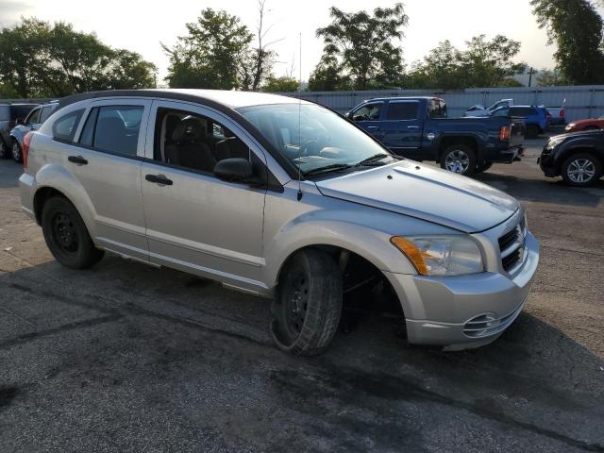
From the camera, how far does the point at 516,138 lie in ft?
37.1

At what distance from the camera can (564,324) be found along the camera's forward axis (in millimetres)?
3891

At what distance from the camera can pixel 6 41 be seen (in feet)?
148

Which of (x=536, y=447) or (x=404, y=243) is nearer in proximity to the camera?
(x=536, y=447)

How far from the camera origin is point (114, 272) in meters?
5.02

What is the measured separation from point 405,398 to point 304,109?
2564 mm

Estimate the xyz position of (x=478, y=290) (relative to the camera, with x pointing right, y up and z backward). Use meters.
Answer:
(1.01, -0.36, -2.92)

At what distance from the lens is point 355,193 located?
3.23m

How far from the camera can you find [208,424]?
270cm

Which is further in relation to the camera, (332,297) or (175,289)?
(175,289)

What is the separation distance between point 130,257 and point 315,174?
189 centimetres

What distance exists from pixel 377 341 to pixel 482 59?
49.7 m

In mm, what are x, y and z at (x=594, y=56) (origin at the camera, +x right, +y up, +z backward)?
(22020, 12842, -38438)

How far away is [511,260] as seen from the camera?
3.28 metres

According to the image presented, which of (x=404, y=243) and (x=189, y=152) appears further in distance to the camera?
(x=189, y=152)

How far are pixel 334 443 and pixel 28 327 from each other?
8.45ft

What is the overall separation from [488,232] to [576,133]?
8618 mm

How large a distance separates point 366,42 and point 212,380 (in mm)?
40176

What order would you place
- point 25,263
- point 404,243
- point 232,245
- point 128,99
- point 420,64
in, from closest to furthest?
point 404,243 → point 232,245 → point 128,99 → point 25,263 → point 420,64

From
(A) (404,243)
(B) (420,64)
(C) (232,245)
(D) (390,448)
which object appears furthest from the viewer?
(B) (420,64)

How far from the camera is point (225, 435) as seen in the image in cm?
261

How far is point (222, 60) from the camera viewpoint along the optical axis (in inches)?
1583

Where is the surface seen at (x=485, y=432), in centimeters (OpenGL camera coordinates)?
(95, -107, -264)
